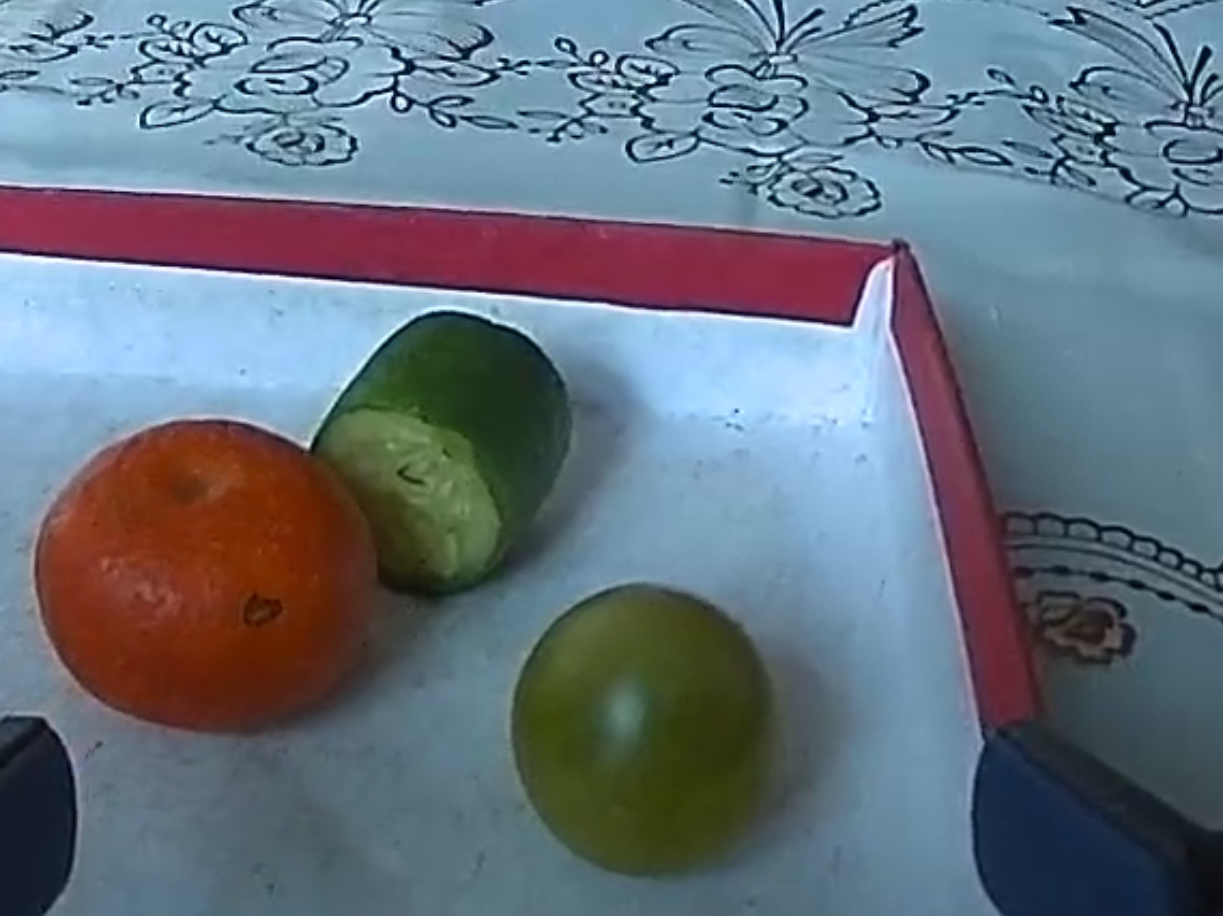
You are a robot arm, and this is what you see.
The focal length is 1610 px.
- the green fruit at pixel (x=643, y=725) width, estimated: 3.1 cm
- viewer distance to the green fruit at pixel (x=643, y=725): 17.6 cm
